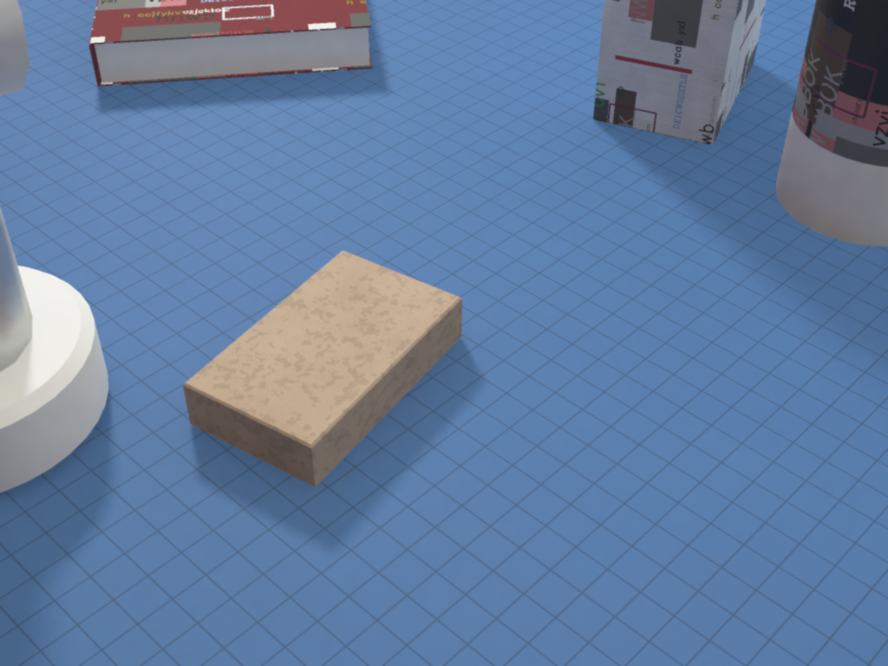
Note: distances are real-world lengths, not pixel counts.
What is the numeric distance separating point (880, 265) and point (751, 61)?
174 millimetres

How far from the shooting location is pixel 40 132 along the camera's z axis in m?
0.584

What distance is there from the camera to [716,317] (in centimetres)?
47.5

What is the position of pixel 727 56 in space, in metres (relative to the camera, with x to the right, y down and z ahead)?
(0.132, -0.128, 0.544)

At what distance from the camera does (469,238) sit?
51.6 centimetres

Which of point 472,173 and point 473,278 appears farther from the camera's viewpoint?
point 472,173

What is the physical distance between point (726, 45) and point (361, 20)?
0.196 meters

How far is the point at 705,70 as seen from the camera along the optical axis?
553mm

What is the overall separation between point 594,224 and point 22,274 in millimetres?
243

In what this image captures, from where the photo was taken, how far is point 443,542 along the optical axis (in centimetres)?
38.6

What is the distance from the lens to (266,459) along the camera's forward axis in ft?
1.347

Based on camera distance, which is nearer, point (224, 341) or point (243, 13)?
point (224, 341)

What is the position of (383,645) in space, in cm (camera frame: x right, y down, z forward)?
(-1.8, 9.5, 35.6)

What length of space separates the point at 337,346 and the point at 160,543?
95 millimetres

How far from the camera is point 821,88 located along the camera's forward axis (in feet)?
1.599

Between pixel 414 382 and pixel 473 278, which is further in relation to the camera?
pixel 473 278

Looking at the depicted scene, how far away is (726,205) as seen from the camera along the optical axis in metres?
0.536
